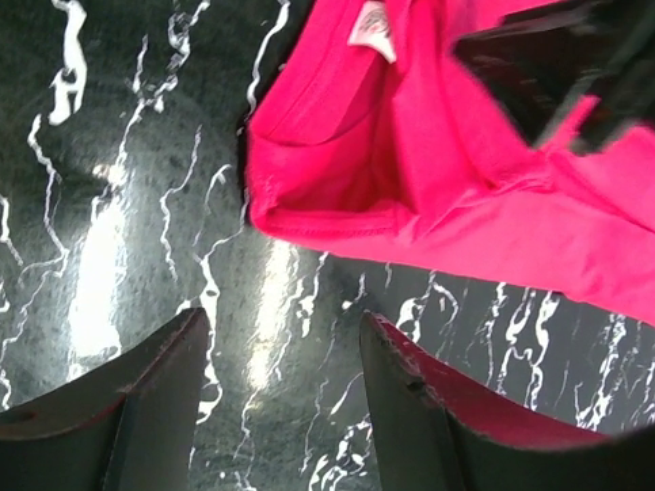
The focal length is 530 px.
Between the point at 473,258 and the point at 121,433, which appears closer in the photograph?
the point at 121,433

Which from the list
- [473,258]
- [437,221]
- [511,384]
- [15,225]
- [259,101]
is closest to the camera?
[15,225]

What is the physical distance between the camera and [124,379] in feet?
0.292

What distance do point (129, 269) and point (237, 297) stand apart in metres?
0.066

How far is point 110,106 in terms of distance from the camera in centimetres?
24.0

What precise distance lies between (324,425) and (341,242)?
0.150 m

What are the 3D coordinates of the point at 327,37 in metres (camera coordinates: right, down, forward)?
(0.000, -0.113, 0.290)

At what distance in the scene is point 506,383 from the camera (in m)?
0.475

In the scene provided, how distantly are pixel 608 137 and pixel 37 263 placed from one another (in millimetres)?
273

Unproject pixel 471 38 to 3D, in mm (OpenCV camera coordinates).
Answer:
(77, -112, 293)

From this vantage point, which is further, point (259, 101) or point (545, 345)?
point (545, 345)

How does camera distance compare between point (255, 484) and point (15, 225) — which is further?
point (255, 484)

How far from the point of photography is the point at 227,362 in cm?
30.7

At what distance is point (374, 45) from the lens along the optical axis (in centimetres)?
29.2

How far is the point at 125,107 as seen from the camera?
24.4 centimetres

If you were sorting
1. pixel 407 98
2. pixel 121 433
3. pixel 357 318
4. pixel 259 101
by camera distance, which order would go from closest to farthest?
pixel 121 433
pixel 259 101
pixel 407 98
pixel 357 318

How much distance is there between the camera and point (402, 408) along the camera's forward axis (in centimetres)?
9.8

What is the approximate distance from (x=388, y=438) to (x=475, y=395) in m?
0.028

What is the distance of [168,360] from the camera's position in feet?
0.334

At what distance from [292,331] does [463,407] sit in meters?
0.252

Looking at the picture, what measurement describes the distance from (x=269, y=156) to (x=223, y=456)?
185 mm

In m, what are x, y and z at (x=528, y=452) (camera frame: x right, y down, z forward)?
(0.018, 0.019, 0.048)

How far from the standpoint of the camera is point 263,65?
0.279m
